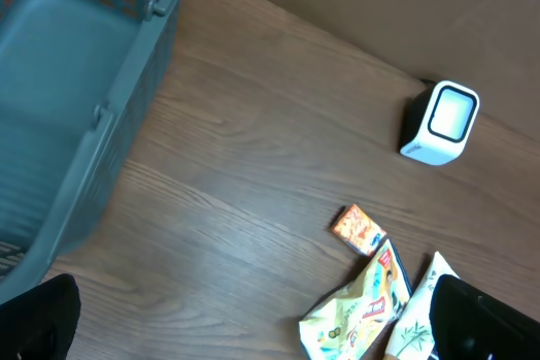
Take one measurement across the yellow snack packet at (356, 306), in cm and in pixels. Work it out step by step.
True size ≈ 9.3 cm
Endpoints: (339, 288), (379, 331)
Size in the image = √((379 - 339)² + (331 - 288)²) = 59 px
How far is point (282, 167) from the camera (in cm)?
55.4
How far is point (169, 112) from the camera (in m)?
0.533
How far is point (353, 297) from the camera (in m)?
0.487
